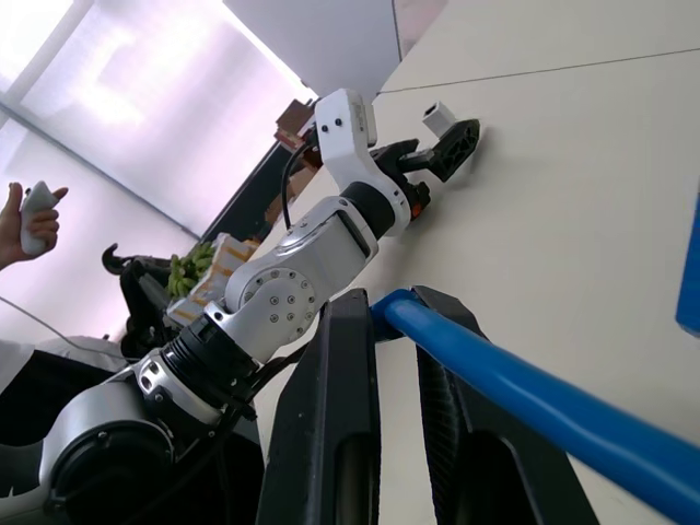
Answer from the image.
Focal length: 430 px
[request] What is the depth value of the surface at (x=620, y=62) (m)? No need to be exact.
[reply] 0.29 metres
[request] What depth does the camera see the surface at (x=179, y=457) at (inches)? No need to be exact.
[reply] 11 inches
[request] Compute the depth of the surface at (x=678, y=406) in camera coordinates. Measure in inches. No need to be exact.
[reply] 7 inches
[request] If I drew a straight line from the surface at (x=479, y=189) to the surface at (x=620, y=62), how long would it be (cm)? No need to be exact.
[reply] 12 centimetres
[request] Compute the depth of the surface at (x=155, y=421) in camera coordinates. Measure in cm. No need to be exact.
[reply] 27 centimetres
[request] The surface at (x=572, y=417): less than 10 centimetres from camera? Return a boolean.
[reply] true
